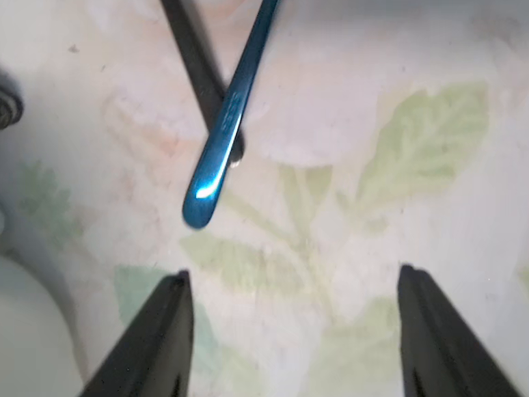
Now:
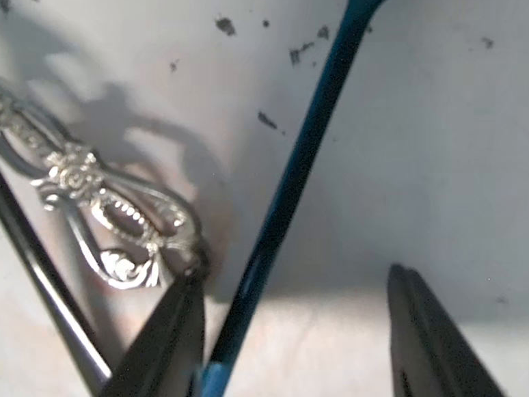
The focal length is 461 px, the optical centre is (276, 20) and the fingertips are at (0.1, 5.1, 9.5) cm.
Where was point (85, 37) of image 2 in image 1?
out of view
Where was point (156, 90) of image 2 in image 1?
out of view
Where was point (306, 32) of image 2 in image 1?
out of view
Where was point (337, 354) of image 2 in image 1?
[339, 24]
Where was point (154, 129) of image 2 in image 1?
out of view
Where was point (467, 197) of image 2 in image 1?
out of view
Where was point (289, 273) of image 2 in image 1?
out of view
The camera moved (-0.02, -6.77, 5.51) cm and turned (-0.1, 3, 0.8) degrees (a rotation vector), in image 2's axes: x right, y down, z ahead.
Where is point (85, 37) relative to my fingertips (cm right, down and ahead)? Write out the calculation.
Same point in image 1: out of view, so can't triangulate
Estimated depth ≈ 9.8 cm
Right of the camera = (x - centre x) · depth / focal length = (85 - 276) · 9.8 / 461 = -4.1 cm
Down from the camera = (y - centre y) · depth / focal length = (37 - 20) · 9.8 / 461 = 0.4 cm
From the fingertips = (right, down, depth) - fingertips = (-4.1, 0.4, 9.8) - (0.1, 5.1, 9.5) = (-4.2, -4.7, 0.3) cm
Is that point where the fingertips would close? no
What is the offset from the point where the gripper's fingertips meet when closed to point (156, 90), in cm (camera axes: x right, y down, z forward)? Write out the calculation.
Same point in image 1: out of view, so can't triangulate
Estimated depth ≈ 9.8 cm
Right of the camera = (x - centre x) · depth / focal length = (156 - 276) · 9.8 / 461 = -2.6 cm
Down from the camera = (y - centre y) · depth / focal length = (90 - 20) · 9.8 / 461 = 1.5 cm
From the fingertips = (right, down, depth) - fingertips = (-2.6, 1.5, 9.8) - (0.1, 5.1, 9.5) = (-2.7, -3.6, 0.3) cm
Is that point where the fingertips would close? no
